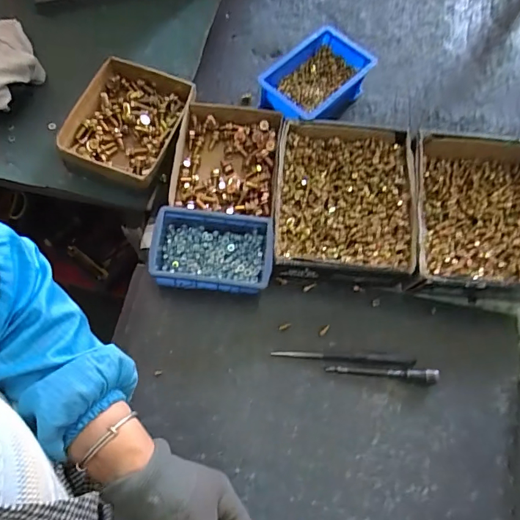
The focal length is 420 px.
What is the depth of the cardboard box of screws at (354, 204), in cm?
55.0
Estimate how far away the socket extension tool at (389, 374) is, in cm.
51.4
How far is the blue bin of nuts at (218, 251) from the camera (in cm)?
53.6
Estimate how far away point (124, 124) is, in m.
0.576
